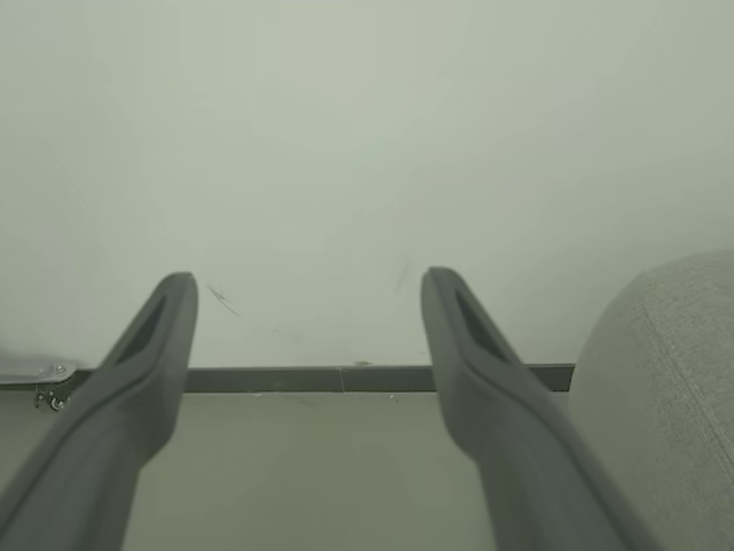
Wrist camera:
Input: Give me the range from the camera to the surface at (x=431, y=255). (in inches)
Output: approx. 29.2 inches
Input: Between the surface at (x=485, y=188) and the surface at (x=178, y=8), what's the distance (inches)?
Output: approx. 16.4 inches
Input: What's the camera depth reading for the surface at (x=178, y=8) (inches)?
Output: approx. 24.3 inches
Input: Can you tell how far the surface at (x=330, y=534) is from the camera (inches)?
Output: approx. 26.4 inches
